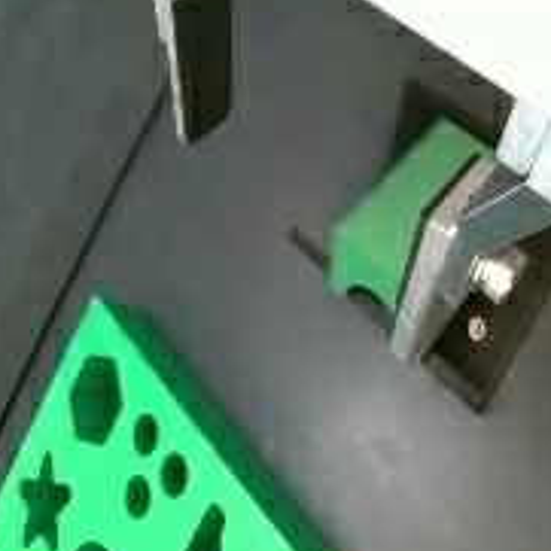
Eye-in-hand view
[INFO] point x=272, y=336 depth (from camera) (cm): 35
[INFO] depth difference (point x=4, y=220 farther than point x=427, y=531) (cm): 13
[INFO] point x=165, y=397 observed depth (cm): 32
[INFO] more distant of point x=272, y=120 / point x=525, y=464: point x=272, y=120
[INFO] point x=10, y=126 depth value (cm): 40
